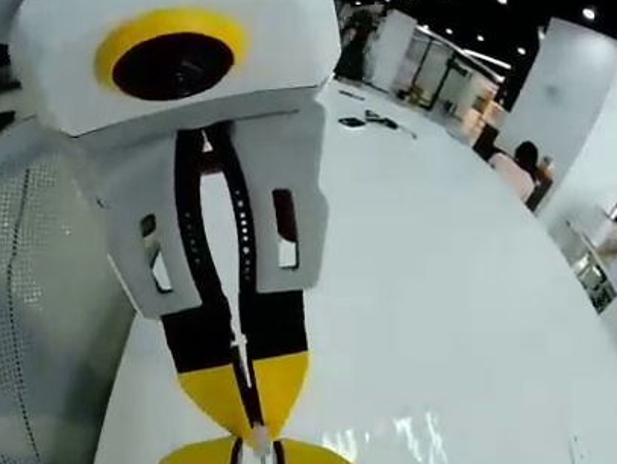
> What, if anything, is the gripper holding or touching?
The gripper's tips seem to be holding or touching a small pale object at the bottom of the view.
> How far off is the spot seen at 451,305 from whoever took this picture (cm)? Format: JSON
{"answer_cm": 37.8}
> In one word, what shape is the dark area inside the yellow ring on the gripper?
Oval
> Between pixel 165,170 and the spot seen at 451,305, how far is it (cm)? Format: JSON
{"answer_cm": 38.4}
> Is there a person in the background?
Yes, on the right side.
